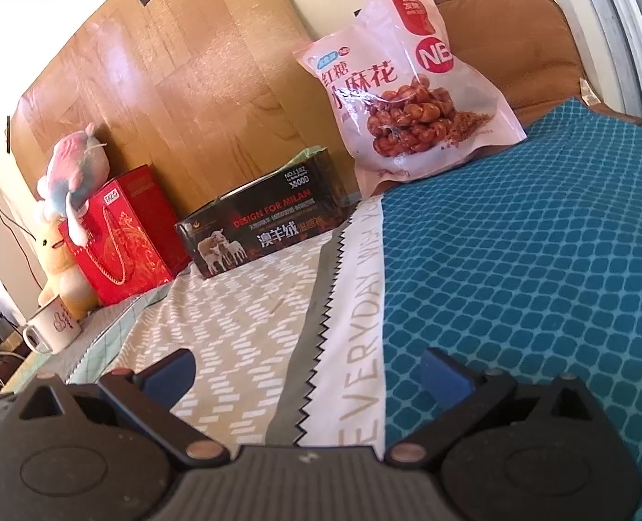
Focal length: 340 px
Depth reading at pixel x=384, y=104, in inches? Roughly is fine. 14 in.
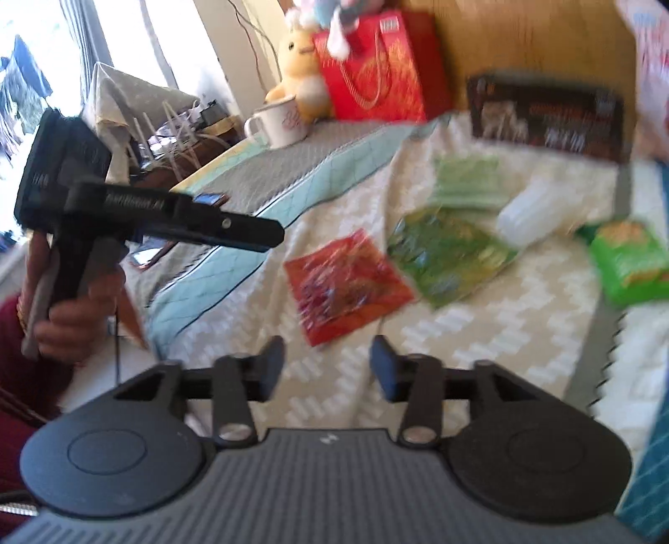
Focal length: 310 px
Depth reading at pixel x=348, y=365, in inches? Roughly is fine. 6 in.
